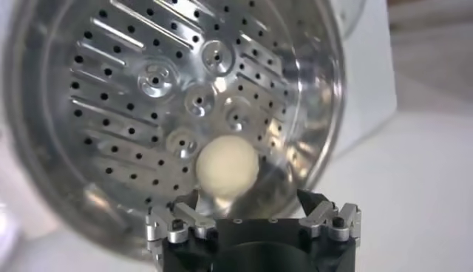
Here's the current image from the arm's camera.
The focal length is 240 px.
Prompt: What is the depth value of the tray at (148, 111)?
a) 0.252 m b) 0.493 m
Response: a

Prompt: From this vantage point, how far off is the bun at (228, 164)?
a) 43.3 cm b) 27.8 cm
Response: b

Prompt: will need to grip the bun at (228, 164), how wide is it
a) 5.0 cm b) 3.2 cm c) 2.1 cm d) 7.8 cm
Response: d

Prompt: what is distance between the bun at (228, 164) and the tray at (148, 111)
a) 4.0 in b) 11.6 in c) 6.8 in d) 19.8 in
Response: a

